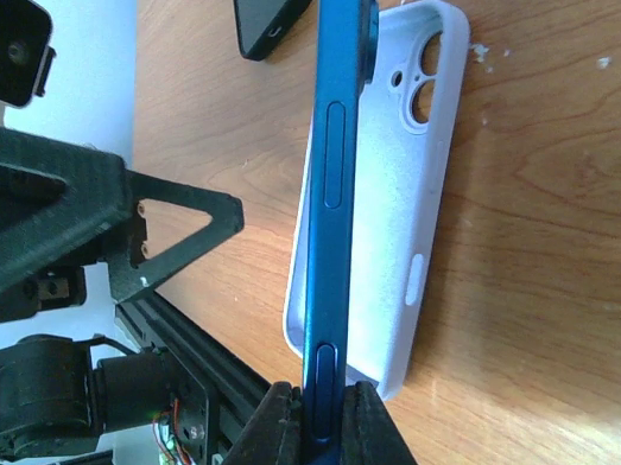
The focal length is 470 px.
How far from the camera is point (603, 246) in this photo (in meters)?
0.123

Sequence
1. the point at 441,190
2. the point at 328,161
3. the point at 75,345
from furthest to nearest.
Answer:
the point at 75,345, the point at 441,190, the point at 328,161

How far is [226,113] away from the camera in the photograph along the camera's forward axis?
0.342 m

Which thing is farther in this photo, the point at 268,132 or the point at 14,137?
the point at 268,132

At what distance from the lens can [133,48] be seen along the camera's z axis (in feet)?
2.179

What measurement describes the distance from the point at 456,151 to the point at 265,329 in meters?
0.173

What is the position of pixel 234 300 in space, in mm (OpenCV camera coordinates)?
(-54, 48, 329)

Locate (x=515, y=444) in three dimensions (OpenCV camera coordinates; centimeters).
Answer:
(6.5, 6.7, 14.4)

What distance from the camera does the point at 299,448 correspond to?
0.258 feet

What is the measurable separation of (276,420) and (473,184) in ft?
0.378

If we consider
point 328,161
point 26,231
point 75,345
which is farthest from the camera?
point 75,345

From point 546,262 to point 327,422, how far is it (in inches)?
3.63

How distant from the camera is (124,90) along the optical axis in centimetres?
66.3

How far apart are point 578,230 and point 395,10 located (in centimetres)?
10.8

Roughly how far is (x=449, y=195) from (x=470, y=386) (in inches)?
2.68

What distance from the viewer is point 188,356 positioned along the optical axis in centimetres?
40.3

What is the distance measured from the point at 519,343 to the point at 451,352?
0.028 meters

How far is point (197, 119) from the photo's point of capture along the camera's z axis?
39.3cm

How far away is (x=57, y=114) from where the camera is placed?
62.2 centimetres

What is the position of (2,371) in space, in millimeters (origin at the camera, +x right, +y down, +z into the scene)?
(-226, 103, 339)

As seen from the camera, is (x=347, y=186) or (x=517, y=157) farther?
(x=517, y=157)

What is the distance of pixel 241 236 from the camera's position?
1.049ft

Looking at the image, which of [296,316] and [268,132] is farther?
[268,132]
